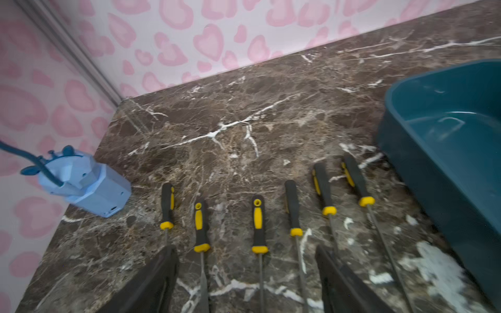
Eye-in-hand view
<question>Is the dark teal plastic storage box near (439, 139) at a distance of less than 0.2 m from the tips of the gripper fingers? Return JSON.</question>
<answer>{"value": false}</answer>
